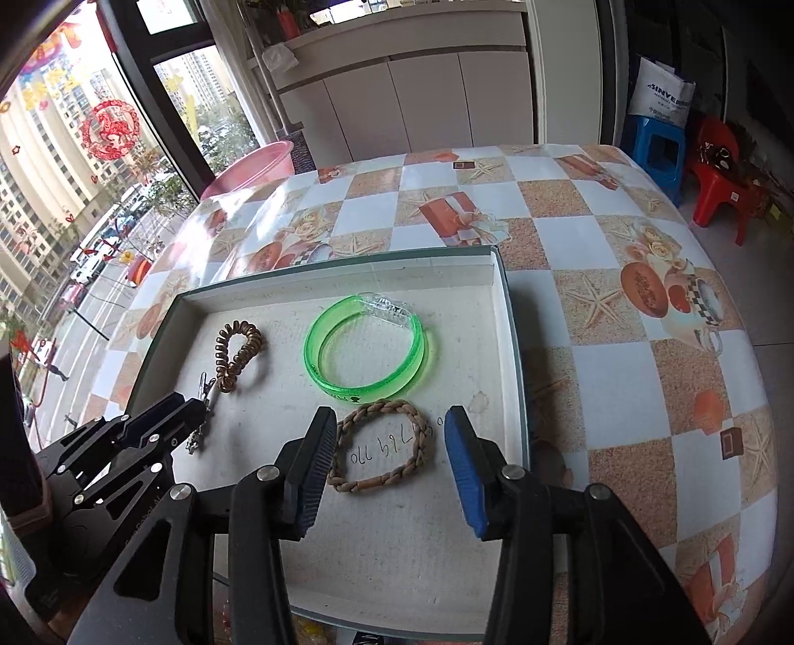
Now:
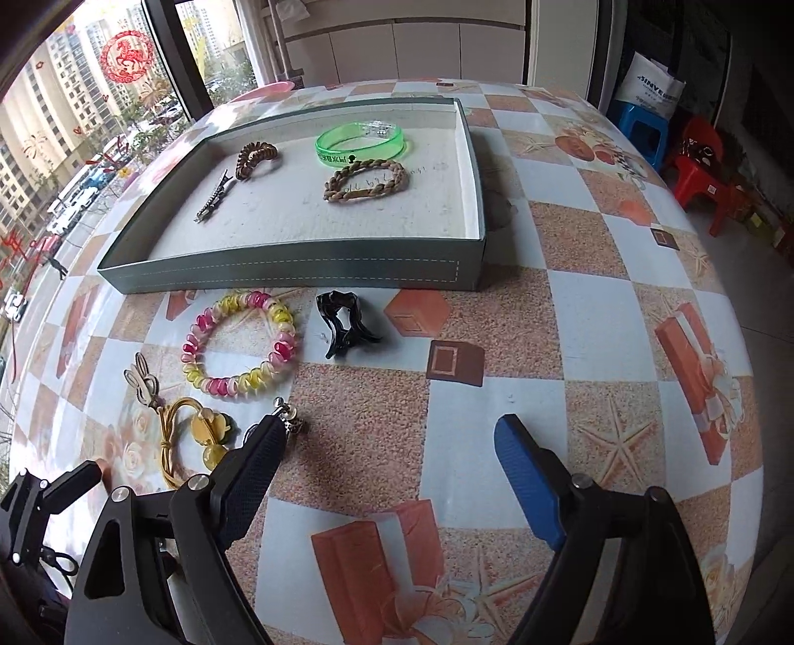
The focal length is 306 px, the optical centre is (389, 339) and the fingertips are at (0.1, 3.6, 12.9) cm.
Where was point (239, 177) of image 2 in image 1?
[222, 390]
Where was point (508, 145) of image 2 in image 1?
[566, 315]
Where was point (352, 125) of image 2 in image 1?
[351, 300]
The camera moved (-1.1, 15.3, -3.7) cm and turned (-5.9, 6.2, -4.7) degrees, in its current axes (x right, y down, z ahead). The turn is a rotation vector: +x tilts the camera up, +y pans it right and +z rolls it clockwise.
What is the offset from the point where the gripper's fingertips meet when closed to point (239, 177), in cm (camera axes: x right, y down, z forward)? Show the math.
Match in image 1: (222, 390)
Lens distortion: too large to triangulate
Depth by eye ~ 22.6 cm
Right of the camera ~ -13.6 cm
Down from the camera ~ -14.7 cm
Offset = (right, down, depth) - fingertips = (-13.6, -14.7, 22.6) - (0.1, 3.6, 12.9) = (-13.7, -18.3, 9.7) cm
Between the fingers? no
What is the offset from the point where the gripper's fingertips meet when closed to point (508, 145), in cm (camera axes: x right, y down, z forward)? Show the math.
Match in image 1: (566, 315)
Lens distortion: too large to triangulate
Depth by eye ~ 22.4 cm
Right of the camera ~ 11.0 cm
Down from the camera ~ -17.8 cm
Offset = (right, down, depth) - fingertips = (11.0, -17.8, 22.4) - (0.1, 3.6, 12.9) = (10.9, -21.4, 9.5) cm
Between the fingers? no
